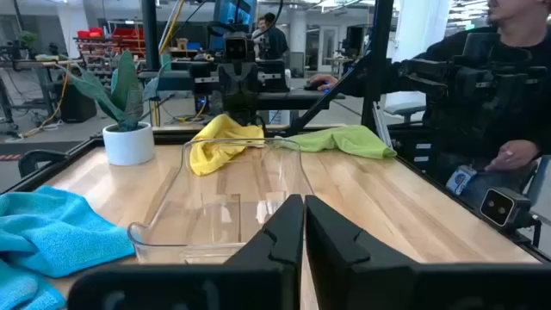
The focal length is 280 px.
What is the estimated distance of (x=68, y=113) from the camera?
3003 mm

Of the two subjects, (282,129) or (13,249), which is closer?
(13,249)

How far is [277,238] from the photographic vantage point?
6.9cm

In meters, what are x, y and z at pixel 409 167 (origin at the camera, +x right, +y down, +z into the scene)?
(0.218, 0.016, 0.461)

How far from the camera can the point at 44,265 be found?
253 millimetres

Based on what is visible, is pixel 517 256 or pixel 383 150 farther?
pixel 383 150

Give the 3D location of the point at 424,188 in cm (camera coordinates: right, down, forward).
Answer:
(21.4, 4.5, 40.6)

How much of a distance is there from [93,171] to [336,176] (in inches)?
14.56

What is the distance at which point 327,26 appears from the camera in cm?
322.1

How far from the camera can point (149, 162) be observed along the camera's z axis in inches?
17.94

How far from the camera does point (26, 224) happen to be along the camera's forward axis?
0.28 meters

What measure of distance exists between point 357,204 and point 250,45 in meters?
0.32

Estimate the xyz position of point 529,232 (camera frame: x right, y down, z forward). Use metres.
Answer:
(0.318, 0.094, 0.349)

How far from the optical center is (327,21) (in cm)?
320.8

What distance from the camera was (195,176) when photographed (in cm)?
41.9

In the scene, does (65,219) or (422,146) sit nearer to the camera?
(65,219)

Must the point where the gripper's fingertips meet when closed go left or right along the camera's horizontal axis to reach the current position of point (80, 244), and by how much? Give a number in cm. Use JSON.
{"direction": "left", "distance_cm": 20.1}

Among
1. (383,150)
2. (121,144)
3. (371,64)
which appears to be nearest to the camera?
(121,144)

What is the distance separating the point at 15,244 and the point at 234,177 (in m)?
0.24

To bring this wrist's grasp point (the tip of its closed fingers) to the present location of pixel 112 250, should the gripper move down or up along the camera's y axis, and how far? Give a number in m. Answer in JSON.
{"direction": "down", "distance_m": 0.074}

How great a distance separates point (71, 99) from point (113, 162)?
10.662 ft

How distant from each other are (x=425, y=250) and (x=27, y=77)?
14.395 feet

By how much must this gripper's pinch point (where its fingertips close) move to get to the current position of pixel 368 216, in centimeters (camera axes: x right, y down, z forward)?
(10.1, 5.4, 23.5)

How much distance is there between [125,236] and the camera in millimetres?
294

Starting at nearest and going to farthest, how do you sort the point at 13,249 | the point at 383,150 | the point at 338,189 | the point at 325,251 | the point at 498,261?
the point at 325,251, the point at 13,249, the point at 498,261, the point at 338,189, the point at 383,150

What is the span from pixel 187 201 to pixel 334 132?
1.024ft

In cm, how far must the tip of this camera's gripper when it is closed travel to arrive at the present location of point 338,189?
29.7
